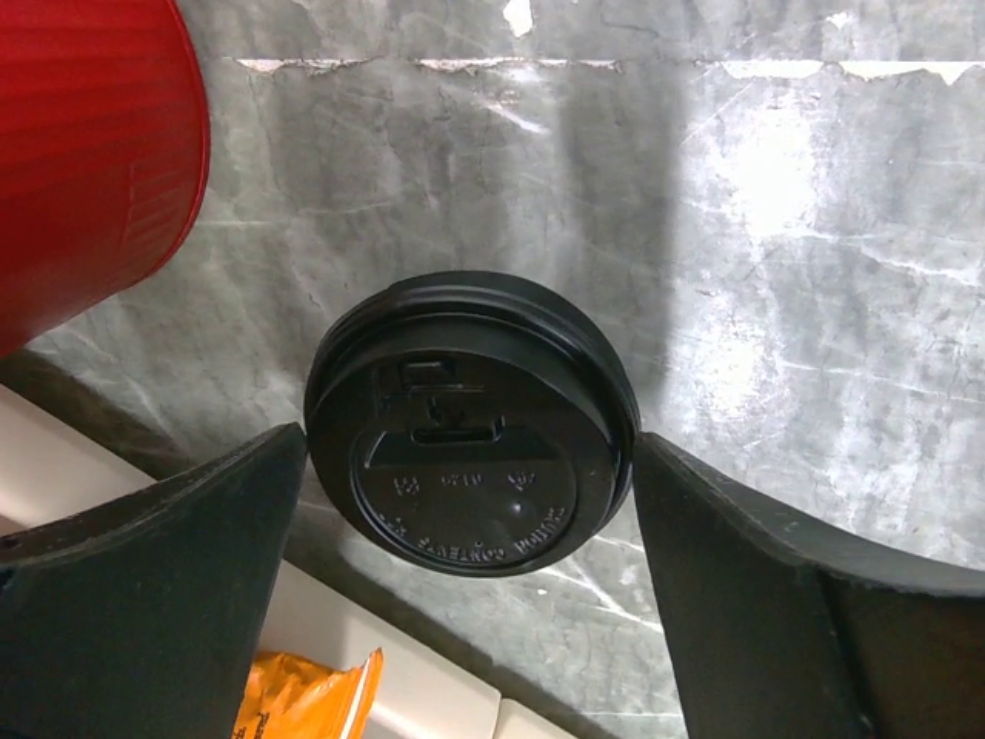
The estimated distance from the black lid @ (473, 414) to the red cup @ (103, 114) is 0.09 m.
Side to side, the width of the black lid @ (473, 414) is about 0.08 m.
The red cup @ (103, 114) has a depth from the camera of 0.11 m.
